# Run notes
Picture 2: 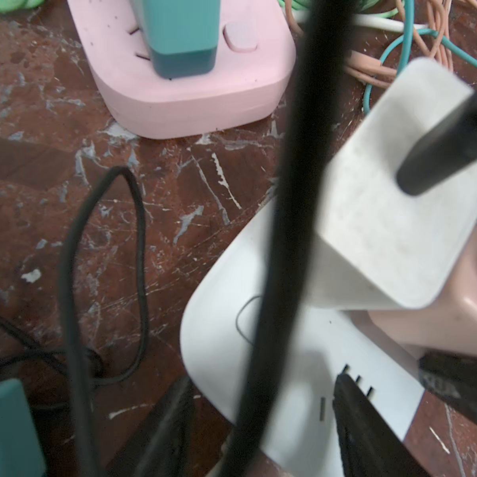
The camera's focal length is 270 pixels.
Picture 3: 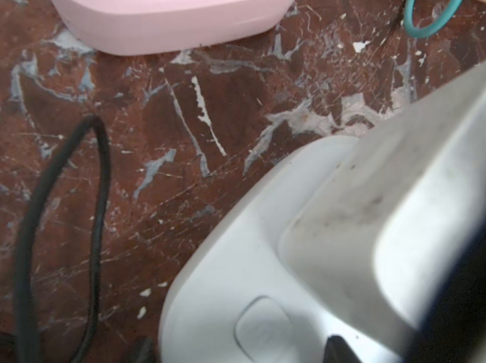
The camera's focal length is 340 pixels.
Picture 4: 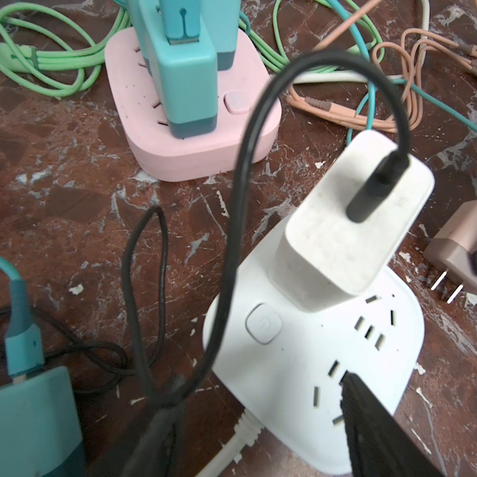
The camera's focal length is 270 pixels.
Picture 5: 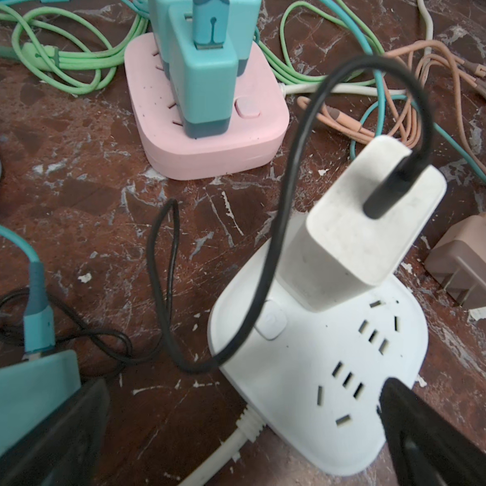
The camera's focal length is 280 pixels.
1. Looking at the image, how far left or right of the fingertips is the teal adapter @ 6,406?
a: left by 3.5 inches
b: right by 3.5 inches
a
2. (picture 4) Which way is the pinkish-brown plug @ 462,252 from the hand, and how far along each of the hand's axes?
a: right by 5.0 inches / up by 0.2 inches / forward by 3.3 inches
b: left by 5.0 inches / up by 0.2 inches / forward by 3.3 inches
a
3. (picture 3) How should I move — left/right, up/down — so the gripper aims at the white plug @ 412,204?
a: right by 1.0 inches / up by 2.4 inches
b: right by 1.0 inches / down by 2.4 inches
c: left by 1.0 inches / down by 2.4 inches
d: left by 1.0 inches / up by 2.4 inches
a
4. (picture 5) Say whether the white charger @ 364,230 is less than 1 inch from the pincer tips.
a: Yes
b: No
b
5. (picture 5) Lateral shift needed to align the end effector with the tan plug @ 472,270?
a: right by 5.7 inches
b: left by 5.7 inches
a
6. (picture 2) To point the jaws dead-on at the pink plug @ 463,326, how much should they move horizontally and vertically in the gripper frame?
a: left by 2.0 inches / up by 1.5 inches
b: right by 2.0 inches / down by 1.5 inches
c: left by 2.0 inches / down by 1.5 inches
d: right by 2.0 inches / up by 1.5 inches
d
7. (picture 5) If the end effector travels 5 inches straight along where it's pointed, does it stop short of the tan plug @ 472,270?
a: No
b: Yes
a
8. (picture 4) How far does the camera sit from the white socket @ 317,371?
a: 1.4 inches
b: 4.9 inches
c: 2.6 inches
b
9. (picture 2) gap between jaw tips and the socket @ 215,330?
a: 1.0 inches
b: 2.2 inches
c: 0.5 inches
a
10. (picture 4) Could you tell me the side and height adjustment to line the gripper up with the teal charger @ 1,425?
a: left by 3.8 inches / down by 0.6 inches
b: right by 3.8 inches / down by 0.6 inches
a
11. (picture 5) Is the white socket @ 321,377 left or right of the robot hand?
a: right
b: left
a
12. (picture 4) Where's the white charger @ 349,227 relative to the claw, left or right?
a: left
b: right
b
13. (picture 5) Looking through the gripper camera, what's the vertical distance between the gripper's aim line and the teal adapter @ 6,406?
Down by 0.5 inches.
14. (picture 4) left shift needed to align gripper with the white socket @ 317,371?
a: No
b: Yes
a
